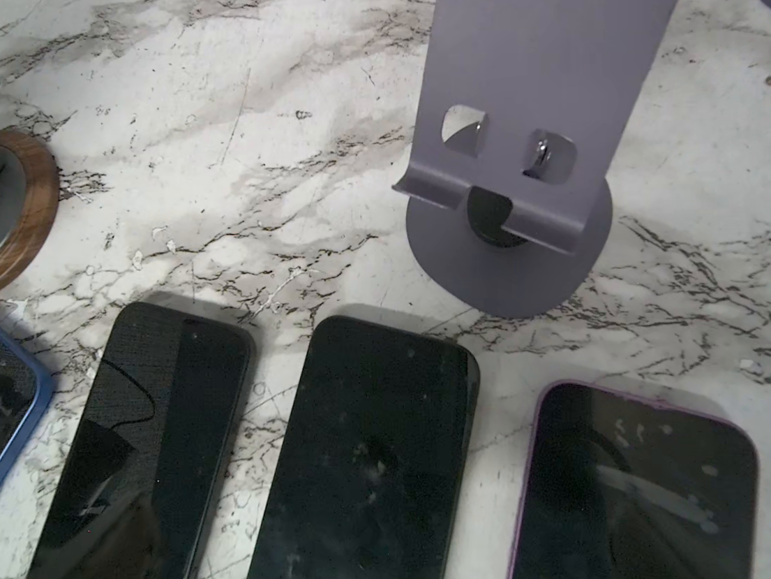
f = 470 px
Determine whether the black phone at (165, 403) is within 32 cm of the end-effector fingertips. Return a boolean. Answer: true
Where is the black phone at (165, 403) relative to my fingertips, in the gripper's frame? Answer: left: 9.9 cm, down: 5.7 cm, forward: 9.5 cm
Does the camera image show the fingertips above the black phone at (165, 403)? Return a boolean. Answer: false
